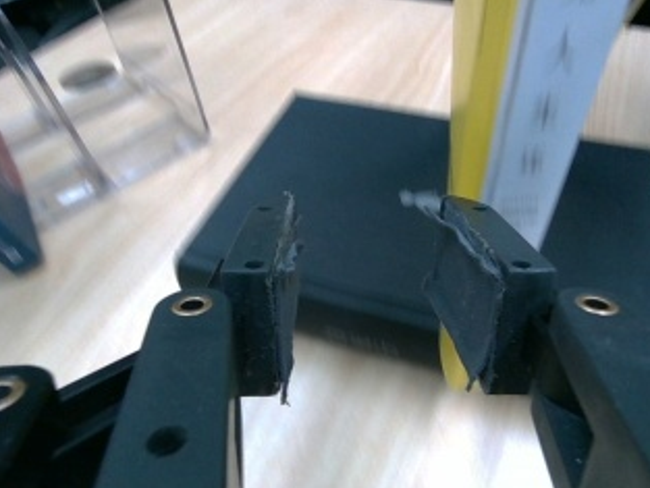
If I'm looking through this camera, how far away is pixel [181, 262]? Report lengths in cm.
Estimated at 21 cm.
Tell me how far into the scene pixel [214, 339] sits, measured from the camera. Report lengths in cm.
Close to 7 cm.
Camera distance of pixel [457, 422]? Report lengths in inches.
The camera is 7 in from pixel [457, 422].
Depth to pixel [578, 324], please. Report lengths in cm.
7 cm.
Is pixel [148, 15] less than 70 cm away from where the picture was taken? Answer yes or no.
Yes.
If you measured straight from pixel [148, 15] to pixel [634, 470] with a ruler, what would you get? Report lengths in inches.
I get 13 in.
